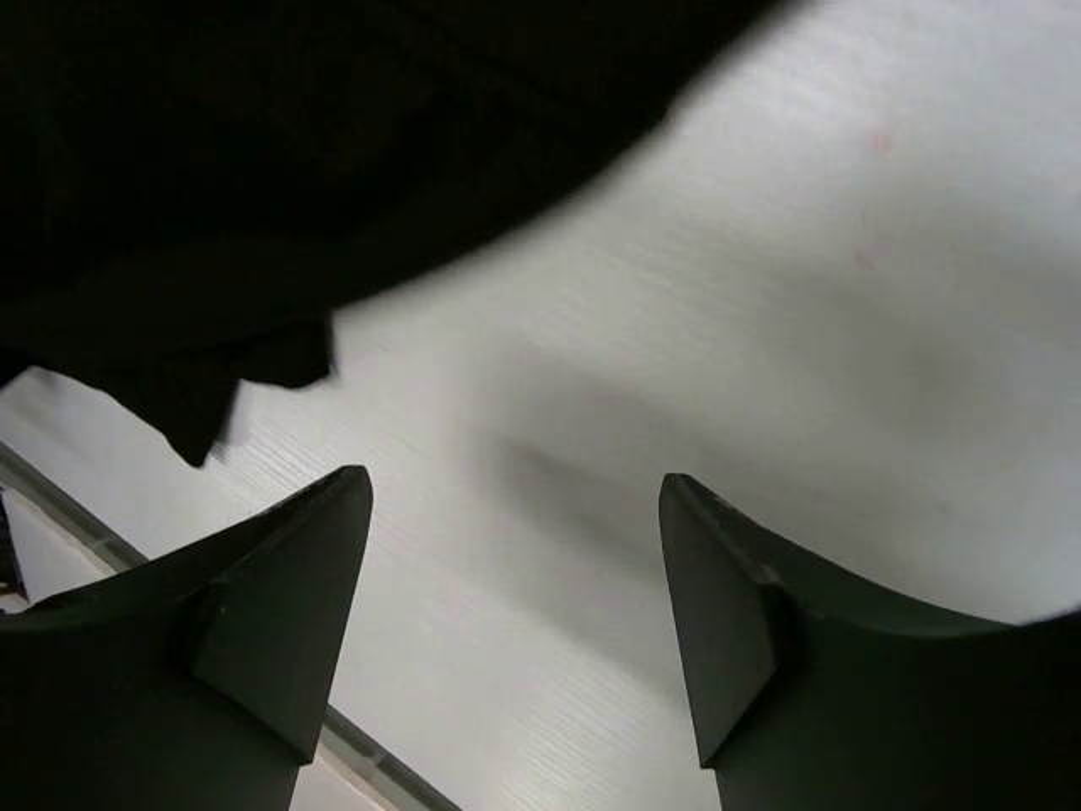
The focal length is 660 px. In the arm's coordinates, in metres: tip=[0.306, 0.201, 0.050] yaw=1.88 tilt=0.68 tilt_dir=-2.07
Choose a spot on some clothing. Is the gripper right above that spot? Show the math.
Clothing: at (304, 152)
Going straight down, the gripper lands at: (587, 428)
Offset right in the image ≈ -0.078 m
Offset up in the image ≈ 0.068 m
Image right, in the arm's axes = (cos(yaw), sin(yaw)) = (cos(1.88), sin(1.88)) = (-0.304, 0.953)
Image up, in the arm's axes = (-sin(yaw), cos(yaw)) = (-0.953, -0.304)
Move = offset right × image right + offset up × image up = -0.078 × (-0.304, 0.953) + 0.068 × (-0.953, -0.304) = (-0.041, -0.095) m
Goal = tip + move = (0.306, 0.201) + (-0.041, -0.095) = (0.265, 0.106) m
Length of the move = √((-0.041)² + (-0.095)²) = 0.103 m
Lined up (within 0.02 m)? 0.103 ≥ 0.02, so no
